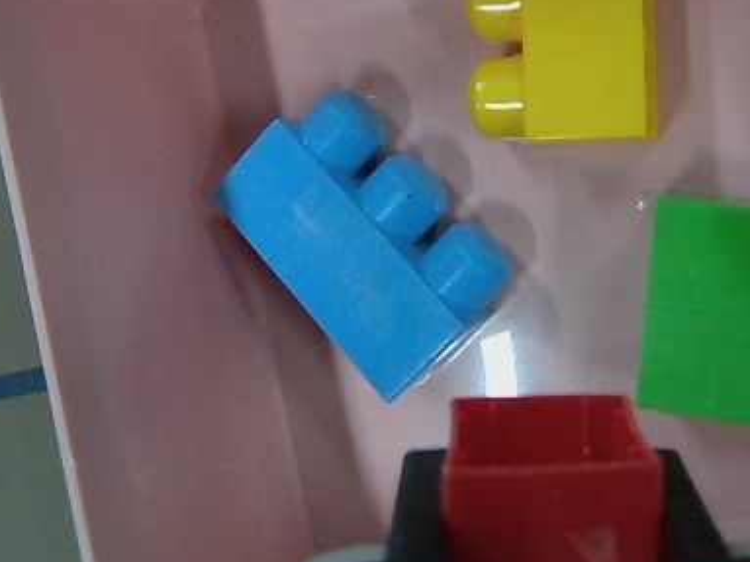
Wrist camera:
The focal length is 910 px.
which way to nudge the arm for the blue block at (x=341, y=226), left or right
left
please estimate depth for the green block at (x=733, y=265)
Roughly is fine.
26 cm
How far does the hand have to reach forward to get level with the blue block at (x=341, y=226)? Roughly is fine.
14 cm
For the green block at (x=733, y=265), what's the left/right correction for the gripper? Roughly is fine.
6 cm to the right
